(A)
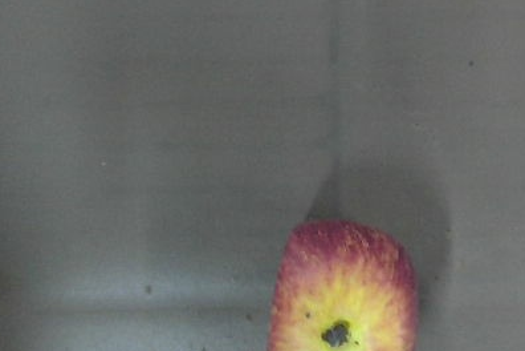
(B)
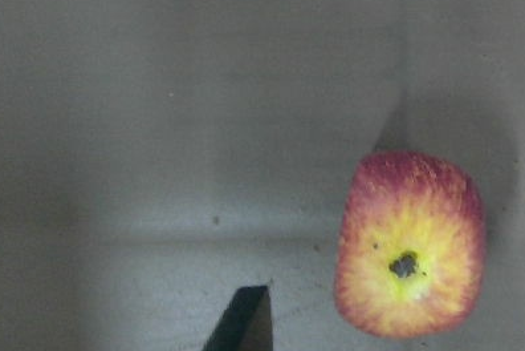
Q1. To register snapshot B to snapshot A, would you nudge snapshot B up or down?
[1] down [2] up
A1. [1]

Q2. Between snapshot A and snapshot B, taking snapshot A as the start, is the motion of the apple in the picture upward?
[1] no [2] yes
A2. [2]

